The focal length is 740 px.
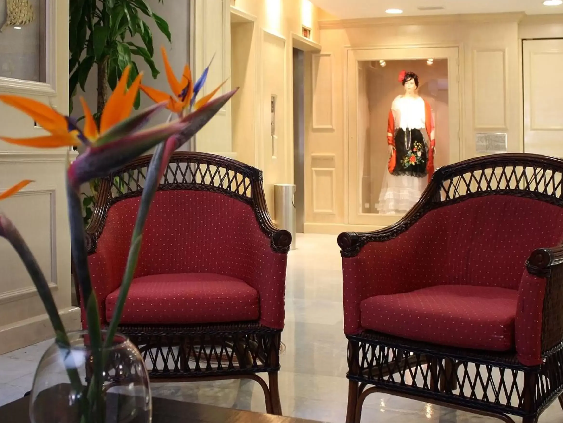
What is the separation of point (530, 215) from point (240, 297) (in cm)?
102

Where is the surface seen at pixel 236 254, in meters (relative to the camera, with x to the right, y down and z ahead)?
(-0.16, 0.16, 2.70)

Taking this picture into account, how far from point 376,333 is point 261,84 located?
4865 millimetres

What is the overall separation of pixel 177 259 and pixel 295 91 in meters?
6.38

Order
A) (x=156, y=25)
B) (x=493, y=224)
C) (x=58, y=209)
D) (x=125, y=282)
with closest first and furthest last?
(x=125, y=282) → (x=493, y=224) → (x=58, y=209) → (x=156, y=25)

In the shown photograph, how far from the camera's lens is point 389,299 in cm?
228

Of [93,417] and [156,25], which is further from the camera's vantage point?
[156,25]

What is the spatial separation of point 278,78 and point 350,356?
17.9 ft

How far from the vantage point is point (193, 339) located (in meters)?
2.38

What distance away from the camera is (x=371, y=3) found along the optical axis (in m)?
7.70

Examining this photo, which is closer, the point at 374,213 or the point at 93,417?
the point at 93,417

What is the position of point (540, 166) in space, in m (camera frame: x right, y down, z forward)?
(0.87, -0.15, 2.50)

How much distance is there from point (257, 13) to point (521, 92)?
3.48m

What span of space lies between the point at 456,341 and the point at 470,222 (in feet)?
2.10

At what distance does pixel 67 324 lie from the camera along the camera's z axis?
12.5ft

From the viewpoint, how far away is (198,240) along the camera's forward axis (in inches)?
110

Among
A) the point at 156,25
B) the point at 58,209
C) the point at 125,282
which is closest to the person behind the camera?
the point at 125,282

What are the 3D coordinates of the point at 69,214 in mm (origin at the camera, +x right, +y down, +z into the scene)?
(-223, 3, 778)

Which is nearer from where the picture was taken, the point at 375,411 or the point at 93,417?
the point at 93,417

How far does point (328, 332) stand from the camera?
3879 millimetres

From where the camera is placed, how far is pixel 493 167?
2606 mm

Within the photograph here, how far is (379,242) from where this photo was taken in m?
2.46

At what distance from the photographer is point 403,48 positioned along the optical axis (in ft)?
28.6
